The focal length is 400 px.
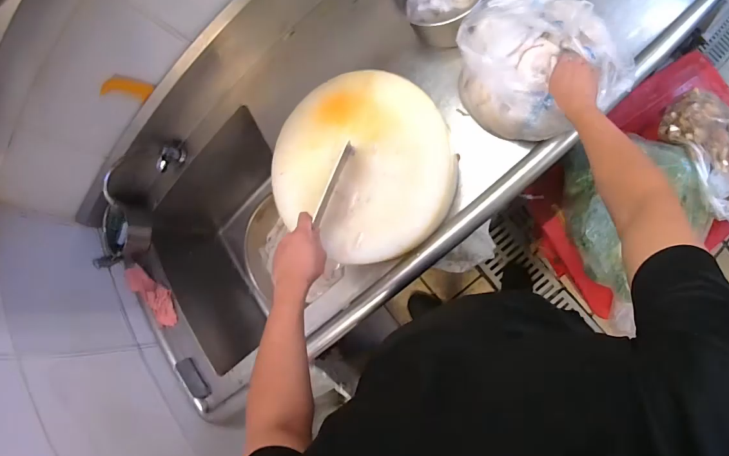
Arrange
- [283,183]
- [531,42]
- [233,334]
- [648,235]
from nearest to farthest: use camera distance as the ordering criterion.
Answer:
[648,235] → [531,42] → [283,183] → [233,334]

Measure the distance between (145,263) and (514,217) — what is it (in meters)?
1.232

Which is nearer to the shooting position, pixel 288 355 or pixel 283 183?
pixel 288 355

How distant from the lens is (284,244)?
643mm

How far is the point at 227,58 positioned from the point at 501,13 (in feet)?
2.167

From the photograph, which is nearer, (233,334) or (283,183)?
(283,183)

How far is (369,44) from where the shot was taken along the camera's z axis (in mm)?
959

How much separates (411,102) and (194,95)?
0.597 m

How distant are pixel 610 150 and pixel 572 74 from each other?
18.8 centimetres

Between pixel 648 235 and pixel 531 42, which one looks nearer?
pixel 648 235

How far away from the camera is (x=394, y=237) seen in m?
0.712

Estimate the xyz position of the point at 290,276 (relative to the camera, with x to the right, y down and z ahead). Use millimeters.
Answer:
(-116, 76, 606)

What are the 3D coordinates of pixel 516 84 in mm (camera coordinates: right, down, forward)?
(243, -233, 583)

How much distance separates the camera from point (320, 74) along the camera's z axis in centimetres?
99.2

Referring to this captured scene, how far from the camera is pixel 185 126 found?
97.5cm

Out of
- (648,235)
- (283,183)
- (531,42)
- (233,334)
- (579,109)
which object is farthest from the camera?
(233,334)

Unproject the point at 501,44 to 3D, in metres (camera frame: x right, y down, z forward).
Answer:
(0.233, -0.321, 0.616)

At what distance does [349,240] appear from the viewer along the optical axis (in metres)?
0.735

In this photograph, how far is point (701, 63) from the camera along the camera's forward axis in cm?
65.2

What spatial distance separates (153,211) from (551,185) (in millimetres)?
1109

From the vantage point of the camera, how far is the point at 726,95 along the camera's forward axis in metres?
0.686

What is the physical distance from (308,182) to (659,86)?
858mm

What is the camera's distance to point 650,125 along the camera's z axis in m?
0.803
